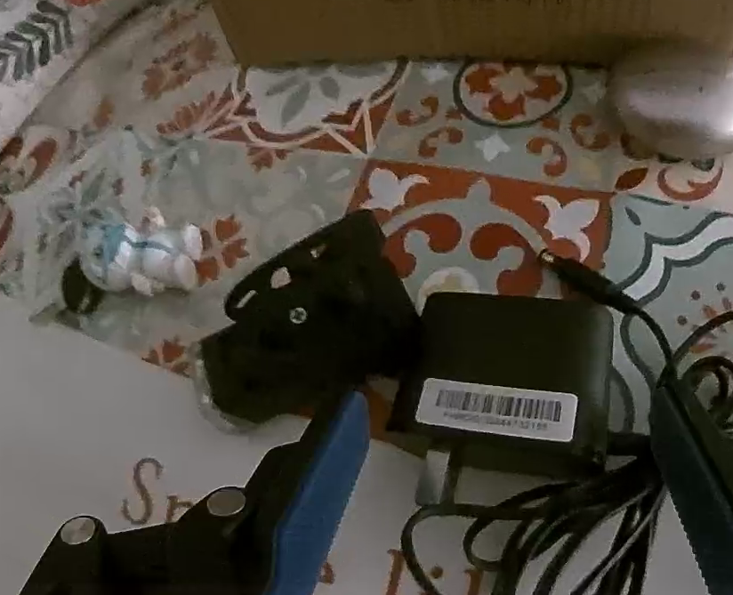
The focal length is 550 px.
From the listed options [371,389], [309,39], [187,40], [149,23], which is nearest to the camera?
[371,389]

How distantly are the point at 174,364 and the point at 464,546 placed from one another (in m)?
0.12

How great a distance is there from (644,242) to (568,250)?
0.085 ft

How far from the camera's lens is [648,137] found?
168 millimetres

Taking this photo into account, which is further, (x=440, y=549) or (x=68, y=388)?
(x=68, y=388)

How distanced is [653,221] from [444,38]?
116 mm

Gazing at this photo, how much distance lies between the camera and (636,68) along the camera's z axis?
0.17m

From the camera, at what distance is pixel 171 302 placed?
20.1 cm

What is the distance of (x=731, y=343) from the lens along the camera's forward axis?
14.0 cm

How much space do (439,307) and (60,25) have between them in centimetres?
31.1

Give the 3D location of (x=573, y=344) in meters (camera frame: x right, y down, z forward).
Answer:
(0.049, 0.012, 0.124)

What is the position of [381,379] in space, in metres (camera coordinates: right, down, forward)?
(0.004, 0.025, 0.166)

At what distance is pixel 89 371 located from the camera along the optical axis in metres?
0.20

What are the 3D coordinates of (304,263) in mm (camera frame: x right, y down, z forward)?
(-15, -8, 135)

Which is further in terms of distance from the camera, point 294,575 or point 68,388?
point 68,388

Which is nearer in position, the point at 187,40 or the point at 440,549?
the point at 440,549

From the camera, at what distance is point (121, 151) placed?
0.25 meters

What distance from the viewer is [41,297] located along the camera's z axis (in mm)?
224

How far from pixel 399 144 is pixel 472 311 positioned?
0.09 m

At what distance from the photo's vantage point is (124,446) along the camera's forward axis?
0.18m

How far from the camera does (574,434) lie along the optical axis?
112mm

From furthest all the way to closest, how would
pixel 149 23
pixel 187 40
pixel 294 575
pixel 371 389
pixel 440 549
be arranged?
pixel 149 23 > pixel 187 40 > pixel 371 389 > pixel 440 549 > pixel 294 575

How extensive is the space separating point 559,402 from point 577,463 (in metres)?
0.01
